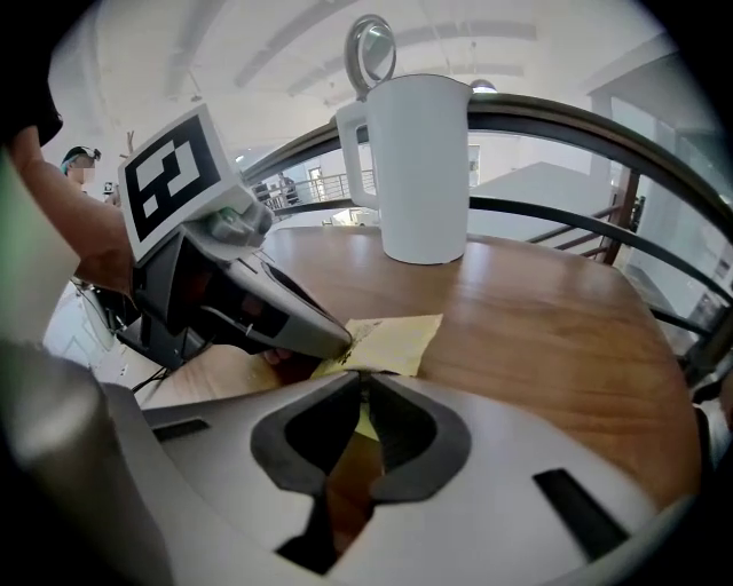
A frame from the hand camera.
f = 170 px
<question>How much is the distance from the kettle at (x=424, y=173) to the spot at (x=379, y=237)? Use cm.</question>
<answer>Close to 18.6 centimeters.</answer>
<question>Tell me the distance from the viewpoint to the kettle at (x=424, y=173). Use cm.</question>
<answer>Its depth is about 17.8 centimeters.</answer>
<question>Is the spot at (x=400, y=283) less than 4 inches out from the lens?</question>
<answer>nope</answer>
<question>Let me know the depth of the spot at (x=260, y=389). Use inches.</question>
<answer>Depth: 4.9 inches.</answer>
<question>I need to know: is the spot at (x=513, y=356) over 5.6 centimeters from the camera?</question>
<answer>yep</answer>
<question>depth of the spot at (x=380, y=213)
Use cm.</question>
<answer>The camera is 25.4 centimeters from the spot at (x=380, y=213).</answer>
